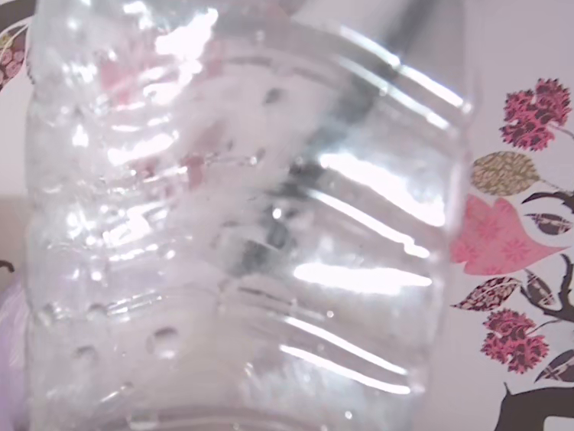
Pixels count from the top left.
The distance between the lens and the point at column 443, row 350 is 85.9 cm.
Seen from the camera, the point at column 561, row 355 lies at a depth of 76.4 cm.
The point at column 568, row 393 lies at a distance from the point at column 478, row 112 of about 39.1 cm.
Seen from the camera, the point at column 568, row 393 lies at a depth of 75.9 cm.
